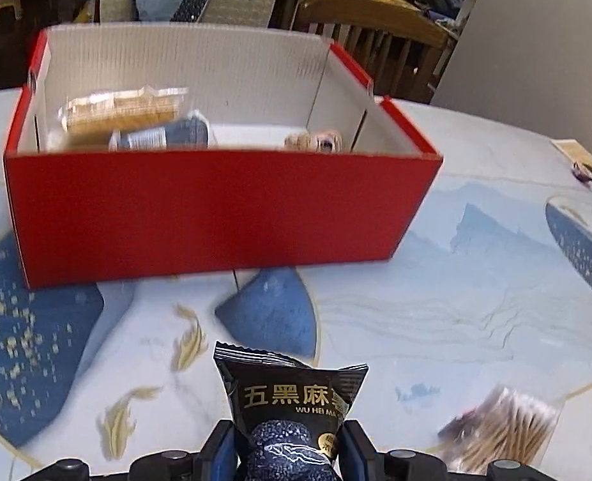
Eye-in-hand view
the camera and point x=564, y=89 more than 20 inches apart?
Yep.

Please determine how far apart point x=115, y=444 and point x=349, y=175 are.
About 8.2 inches.

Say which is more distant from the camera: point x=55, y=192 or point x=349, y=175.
Point x=349, y=175.

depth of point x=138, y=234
About 10.8 inches.

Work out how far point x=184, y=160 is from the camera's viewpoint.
About 9.7 inches.

